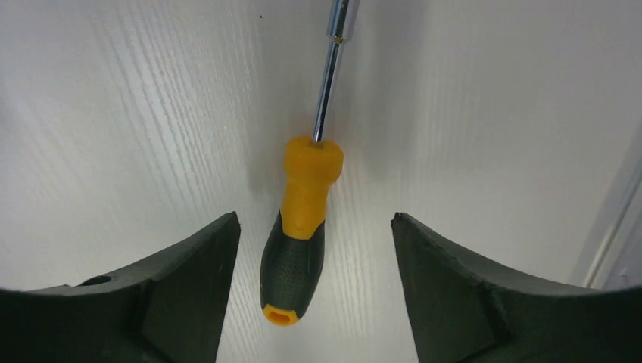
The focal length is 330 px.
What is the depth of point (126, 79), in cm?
13.6
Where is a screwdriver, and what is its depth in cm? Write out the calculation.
Location: (313, 160)
Endpoints: (284, 156), (342, 167)
Size in pixels = sqrt((342 - 284)^2 + (167 - 156)^2) = 59 px
Physical size ≈ 2.6 cm
Depth = focal length * physical size / size in pixels = 330 * 2.6 / 59 = 14.5 cm
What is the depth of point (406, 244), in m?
0.129
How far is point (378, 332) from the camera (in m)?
0.241
